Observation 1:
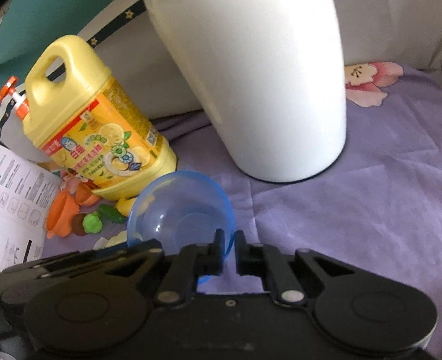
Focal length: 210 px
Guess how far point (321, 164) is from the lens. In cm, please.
19.2 centimeters.
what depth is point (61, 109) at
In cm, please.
16.0 centimeters.
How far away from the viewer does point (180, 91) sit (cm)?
28.7 centimeters.
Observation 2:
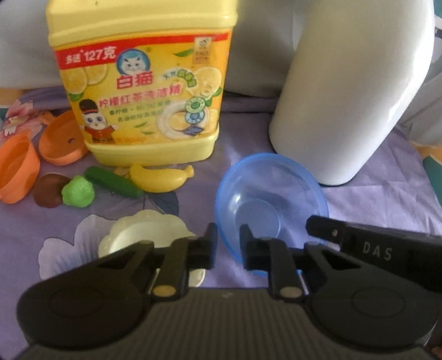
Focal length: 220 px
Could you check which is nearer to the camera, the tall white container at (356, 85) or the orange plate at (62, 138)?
The tall white container.
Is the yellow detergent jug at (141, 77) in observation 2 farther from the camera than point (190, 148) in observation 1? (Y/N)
N.
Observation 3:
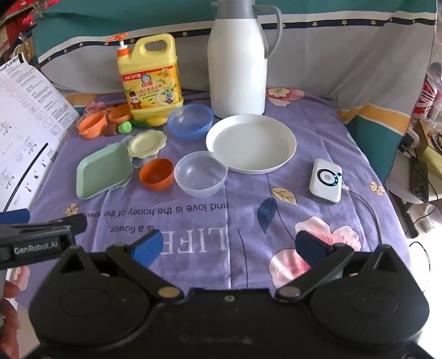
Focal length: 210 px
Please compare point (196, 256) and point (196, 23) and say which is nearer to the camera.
Point (196, 256).
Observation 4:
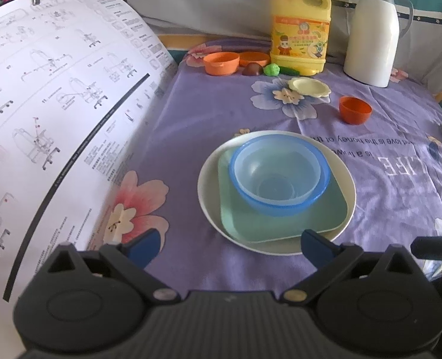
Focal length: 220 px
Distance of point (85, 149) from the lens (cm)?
30.6 centimeters.
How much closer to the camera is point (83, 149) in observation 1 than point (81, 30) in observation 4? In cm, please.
14.4 centimeters.
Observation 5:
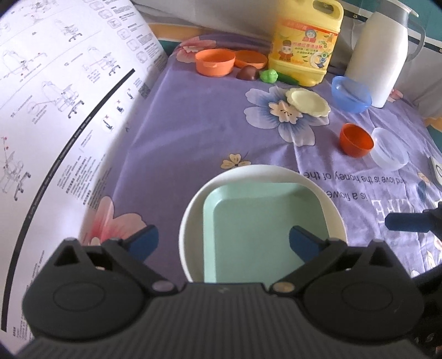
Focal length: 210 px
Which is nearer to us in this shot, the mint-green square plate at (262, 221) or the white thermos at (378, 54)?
The mint-green square plate.
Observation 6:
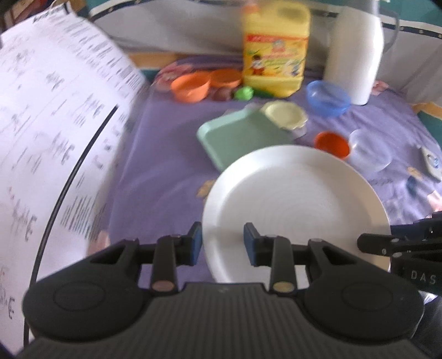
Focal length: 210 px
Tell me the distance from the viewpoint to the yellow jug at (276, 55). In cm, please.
39.1 centimeters.
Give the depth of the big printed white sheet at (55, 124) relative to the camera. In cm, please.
28.8 centimeters.
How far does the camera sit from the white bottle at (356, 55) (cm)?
34.4 centimeters.
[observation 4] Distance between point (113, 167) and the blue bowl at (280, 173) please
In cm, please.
26.3 centimeters.
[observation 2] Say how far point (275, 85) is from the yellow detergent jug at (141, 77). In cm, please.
21.3 centimeters.
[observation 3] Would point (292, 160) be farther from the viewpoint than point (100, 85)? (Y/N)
N.
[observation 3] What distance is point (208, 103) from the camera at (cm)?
56.0 centimeters.
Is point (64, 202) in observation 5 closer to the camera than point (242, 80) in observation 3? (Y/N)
Y.
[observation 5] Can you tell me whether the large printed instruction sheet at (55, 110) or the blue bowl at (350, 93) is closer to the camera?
The large printed instruction sheet.
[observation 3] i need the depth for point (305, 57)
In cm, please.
48.9 centimeters.
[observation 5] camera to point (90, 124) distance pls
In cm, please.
28.3 centimeters.
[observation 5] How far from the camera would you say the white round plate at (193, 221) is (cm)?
21.9 centimeters.
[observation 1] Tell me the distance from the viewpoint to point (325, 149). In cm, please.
18.2 centimeters.
